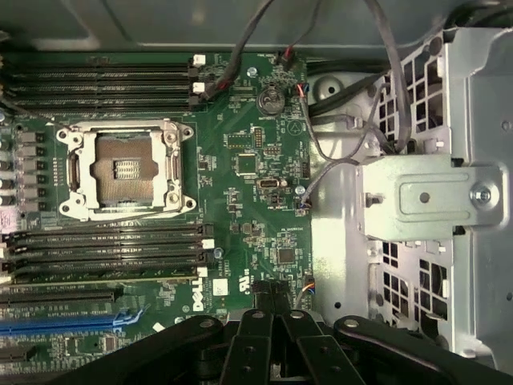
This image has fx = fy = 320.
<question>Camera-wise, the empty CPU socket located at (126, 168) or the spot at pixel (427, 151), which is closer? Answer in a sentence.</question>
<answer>It's the spot at pixel (427, 151).</answer>
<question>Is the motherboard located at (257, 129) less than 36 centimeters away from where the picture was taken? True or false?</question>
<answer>true</answer>
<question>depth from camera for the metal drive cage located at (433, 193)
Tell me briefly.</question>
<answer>18.1 centimeters or so.</answer>
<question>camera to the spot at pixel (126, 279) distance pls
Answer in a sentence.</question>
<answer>The spot at pixel (126, 279) sits about 24.1 centimeters away.</answer>
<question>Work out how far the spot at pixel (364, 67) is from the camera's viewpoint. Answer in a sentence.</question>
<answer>The camera is 27.4 centimeters from the spot at pixel (364, 67).</answer>
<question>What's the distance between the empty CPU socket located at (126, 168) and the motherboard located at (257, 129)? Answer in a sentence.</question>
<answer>I get 10.6 centimeters.</answer>
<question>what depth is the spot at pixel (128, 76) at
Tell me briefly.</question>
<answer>Estimated at 24.1 centimeters.</answer>
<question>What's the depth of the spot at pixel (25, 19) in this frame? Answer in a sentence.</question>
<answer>The depth is 20.7 centimeters.</answer>
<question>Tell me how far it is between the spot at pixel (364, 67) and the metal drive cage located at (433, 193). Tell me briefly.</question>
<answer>Roughly 14.6 centimeters.</answer>
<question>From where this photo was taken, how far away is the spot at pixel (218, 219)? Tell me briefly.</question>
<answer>Approximately 25.2 centimeters.</answer>
